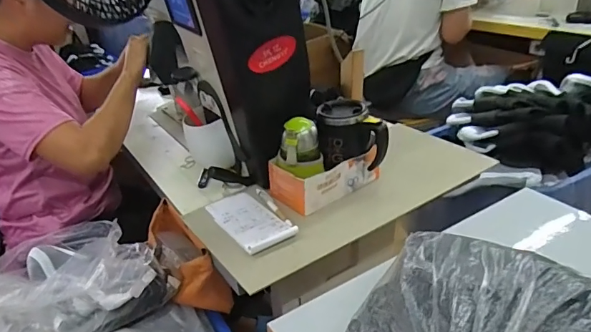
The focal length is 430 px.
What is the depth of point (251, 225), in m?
0.74
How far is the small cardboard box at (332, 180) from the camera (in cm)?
79.1
